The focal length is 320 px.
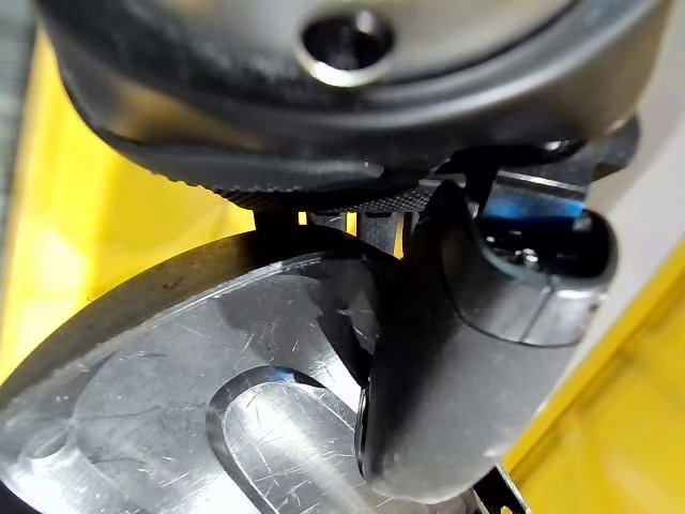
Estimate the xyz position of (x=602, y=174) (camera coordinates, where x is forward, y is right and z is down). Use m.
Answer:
(0.063, 0.047, -0.019)

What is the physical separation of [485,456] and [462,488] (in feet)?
0.07

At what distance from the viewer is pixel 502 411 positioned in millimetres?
69

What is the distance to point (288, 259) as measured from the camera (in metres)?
0.09

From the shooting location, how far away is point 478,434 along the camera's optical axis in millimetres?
74

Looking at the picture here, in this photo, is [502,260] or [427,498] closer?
[502,260]

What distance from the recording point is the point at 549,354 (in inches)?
2.38

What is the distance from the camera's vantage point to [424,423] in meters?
0.08

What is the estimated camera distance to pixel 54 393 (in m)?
0.10

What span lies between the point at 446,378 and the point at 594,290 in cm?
3.2

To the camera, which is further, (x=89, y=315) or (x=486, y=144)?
(x=89, y=315)

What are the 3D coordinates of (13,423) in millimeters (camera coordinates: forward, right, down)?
(92, -100, 45)

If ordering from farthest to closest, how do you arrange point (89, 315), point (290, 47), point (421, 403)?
point (89, 315)
point (421, 403)
point (290, 47)

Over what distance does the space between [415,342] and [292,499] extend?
0.326ft

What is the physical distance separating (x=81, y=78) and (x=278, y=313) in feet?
0.21

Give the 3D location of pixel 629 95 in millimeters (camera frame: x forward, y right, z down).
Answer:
(49, 41, -26)

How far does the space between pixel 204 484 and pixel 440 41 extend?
149 millimetres

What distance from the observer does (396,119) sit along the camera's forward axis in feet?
0.15

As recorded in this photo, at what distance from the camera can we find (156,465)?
11.3 cm

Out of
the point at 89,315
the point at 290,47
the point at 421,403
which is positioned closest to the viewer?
the point at 290,47

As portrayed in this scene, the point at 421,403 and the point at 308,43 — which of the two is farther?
the point at 421,403

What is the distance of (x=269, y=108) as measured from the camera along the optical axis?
0.05 metres

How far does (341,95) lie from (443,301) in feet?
0.13
